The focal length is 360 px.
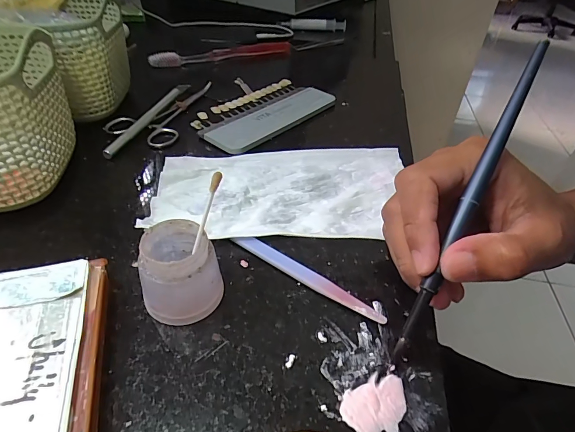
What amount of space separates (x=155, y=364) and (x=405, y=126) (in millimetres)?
290

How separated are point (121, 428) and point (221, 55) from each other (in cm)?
43.5

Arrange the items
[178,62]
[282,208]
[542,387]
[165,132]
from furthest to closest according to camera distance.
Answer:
[178,62] > [542,387] > [165,132] > [282,208]

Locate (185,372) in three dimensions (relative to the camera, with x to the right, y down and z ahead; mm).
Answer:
(-46, 70, 162)

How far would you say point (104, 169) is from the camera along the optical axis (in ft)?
0.916

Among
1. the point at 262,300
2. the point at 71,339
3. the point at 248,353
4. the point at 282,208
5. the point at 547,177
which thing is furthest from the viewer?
the point at 547,177

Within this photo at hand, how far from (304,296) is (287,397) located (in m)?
0.053

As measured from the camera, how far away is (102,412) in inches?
5.81

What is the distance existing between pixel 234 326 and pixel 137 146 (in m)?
0.192

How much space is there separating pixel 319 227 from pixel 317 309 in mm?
60

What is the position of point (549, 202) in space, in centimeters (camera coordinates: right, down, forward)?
(13.1, -0.7, 18.0)

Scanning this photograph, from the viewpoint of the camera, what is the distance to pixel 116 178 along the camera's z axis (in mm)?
271

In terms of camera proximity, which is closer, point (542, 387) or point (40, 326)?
point (40, 326)

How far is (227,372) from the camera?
6.39 inches

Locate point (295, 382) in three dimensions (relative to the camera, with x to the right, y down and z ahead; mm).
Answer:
(3, 74, 160)

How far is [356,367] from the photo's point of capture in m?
0.167

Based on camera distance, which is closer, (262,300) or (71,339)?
(71,339)

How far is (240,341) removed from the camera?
17.4 cm

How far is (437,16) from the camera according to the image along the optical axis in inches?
43.66

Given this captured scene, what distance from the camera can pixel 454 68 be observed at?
1.207 meters

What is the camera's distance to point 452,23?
113.6 cm

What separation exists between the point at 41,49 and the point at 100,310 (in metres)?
0.181
